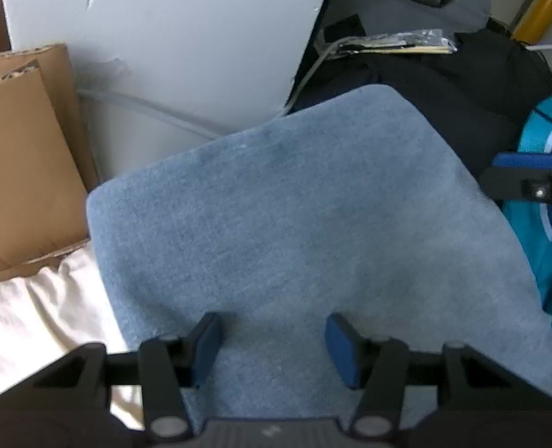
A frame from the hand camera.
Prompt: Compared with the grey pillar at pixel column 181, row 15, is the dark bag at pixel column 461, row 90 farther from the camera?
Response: yep

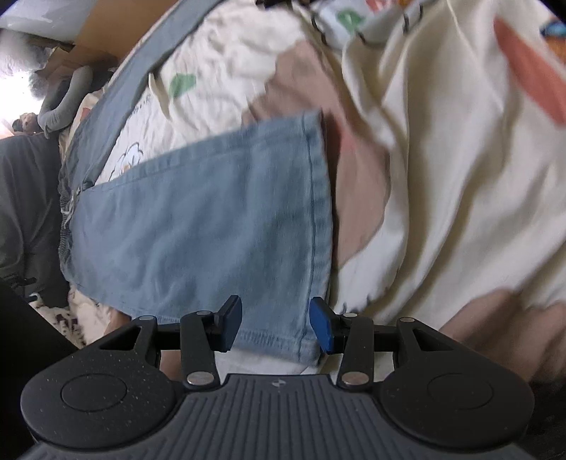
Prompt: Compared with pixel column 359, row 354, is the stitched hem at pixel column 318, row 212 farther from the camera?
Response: yep

